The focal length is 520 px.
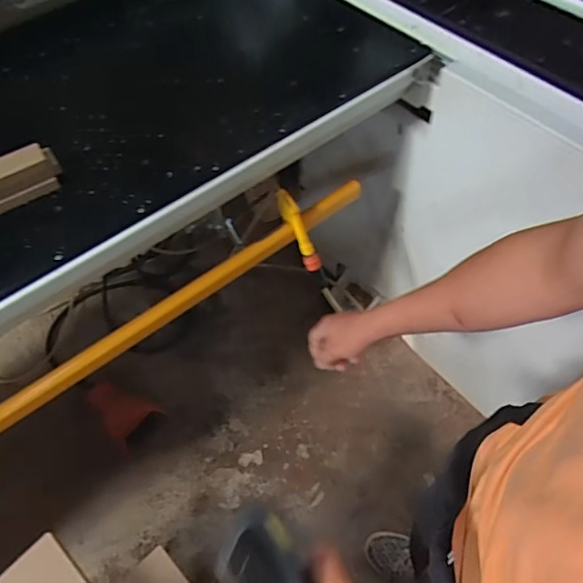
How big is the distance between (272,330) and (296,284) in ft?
0.602

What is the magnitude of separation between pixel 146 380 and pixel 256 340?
1.222 feet

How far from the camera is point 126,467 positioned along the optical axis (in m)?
1.559

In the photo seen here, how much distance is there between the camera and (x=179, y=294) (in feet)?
2.872

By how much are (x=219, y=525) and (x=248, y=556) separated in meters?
1.090

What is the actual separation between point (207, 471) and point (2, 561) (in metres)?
0.603

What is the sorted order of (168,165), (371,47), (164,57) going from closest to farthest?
(168,165) < (371,47) < (164,57)

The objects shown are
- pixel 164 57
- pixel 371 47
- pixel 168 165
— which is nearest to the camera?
pixel 168 165

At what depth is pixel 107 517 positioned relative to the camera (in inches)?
56.68

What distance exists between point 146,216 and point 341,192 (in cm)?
40.3

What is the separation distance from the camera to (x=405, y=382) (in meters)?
1.579

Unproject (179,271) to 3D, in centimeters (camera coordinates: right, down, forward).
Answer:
(-40.1, -7.1, 185.5)

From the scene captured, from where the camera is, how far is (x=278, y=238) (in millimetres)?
948

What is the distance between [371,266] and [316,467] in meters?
0.639

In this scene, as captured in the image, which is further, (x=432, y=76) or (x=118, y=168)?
(x=432, y=76)

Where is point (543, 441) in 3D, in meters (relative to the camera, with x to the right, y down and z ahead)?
(0.201, 0.119, 0.410)

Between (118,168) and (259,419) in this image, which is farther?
(259,419)

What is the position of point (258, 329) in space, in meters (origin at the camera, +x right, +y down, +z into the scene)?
(-0.110, 0.129, 1.739)

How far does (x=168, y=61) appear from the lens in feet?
3.344

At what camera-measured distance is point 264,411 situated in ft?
5.110

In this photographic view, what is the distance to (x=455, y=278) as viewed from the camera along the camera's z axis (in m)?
0.599

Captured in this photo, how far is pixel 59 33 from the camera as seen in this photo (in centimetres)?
95.7

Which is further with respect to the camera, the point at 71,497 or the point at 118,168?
the point at 71,497
